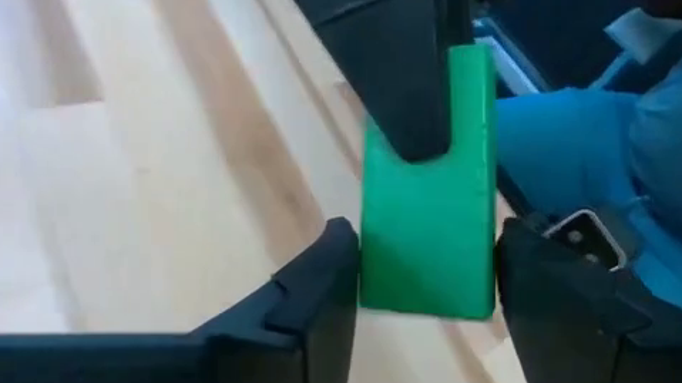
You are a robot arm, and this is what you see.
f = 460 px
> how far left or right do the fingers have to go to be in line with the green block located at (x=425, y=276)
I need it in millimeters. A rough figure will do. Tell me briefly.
1 mm to the left.
